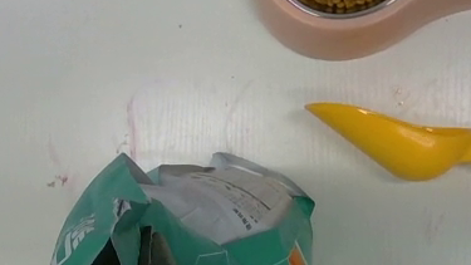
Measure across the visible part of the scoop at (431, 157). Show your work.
Physical span ≈ 3.8 cm
Endpoints: (427, 179), (437, 128)
Apparent span = √((437 - 427)² + (179 - 128)²) = 52 px
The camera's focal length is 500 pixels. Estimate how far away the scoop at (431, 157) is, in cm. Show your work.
Distance = focal length × physical span / apparent span = 500 × 3.8 / 52 = 36.5 cm
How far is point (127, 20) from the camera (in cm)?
48.1
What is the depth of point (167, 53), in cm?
46.9
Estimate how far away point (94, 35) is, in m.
0.49
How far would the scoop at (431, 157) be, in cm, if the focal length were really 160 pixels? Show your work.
Distance = focal length × physical span / apparent span = 160 × 3.8 / 52 = 11.7 cm
